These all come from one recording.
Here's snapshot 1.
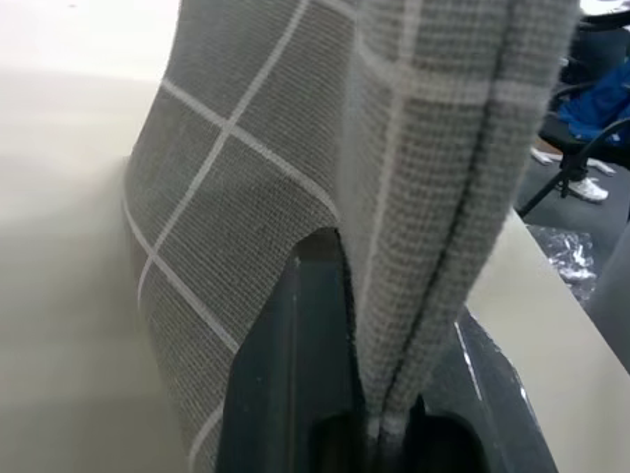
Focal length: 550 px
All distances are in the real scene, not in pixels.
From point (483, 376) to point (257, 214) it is 6 centimeters.
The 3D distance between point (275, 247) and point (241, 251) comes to 1 centimeter.
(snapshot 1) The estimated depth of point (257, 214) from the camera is 11 centimeters.
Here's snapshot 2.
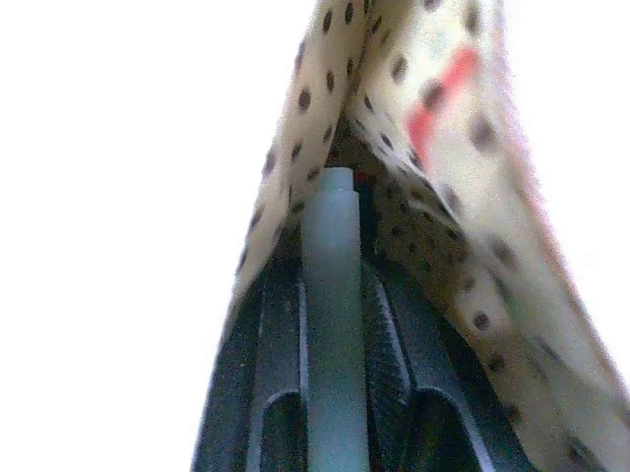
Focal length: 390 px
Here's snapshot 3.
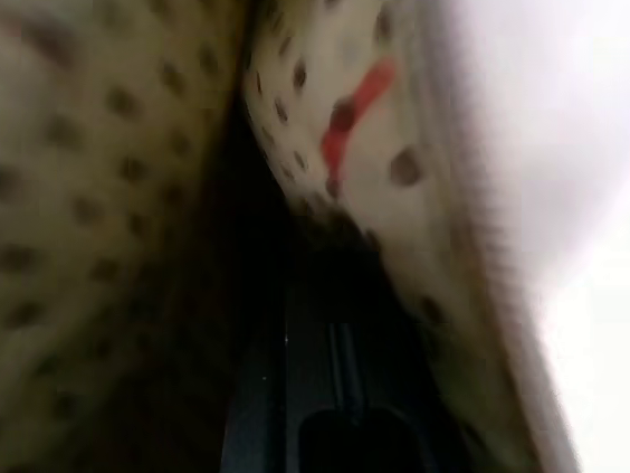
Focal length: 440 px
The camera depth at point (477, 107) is 7 centimeters.
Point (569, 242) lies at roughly 7 centimeters from the camera.
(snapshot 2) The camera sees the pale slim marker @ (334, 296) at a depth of 8 centimeters.
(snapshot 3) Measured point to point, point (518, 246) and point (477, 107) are 2 centimeters apart.
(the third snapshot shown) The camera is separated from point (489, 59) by 7 centimeters.
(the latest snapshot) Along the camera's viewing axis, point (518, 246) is 7 centimeters out.
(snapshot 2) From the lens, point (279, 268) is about 8 centimeters away.
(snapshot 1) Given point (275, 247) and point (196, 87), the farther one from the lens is point (196, 87).
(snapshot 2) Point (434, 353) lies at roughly 6 centimeters from the camera.
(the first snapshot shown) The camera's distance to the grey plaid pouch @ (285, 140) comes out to 11 centimeters.
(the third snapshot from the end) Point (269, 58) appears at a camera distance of 12 centimeters.
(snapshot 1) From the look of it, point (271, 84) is 12 centimeters from the camera.
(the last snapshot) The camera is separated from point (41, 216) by 6 centimeters.
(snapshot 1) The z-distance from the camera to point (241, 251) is 11 centimeters.
